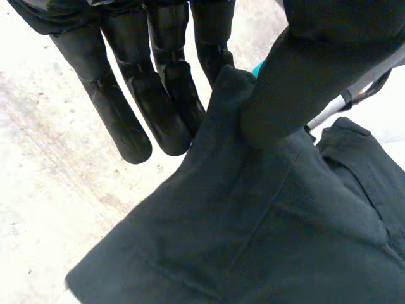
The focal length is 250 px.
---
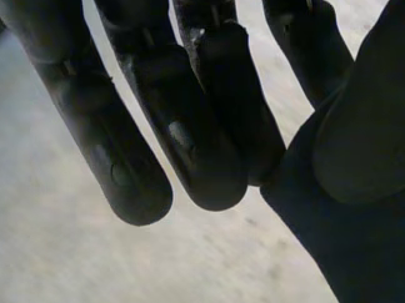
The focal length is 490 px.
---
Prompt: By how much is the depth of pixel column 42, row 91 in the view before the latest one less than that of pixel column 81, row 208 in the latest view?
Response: 9.9 inches.

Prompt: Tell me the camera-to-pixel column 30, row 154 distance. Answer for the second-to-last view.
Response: Approximately 23.6 inches.

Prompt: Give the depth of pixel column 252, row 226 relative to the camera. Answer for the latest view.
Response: Approximately 27.1 inches.

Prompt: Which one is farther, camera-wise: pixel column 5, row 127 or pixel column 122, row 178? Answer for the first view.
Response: Pixel column 122, row 178.

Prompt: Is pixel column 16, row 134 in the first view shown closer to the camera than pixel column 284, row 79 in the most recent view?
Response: Yes.

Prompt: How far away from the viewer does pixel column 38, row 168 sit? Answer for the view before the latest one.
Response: Approximately 23.9 inches.

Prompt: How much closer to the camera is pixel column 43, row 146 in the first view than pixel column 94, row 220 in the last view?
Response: 9.0 inches.

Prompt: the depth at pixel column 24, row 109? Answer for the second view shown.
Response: Approximately 43.8 inches.

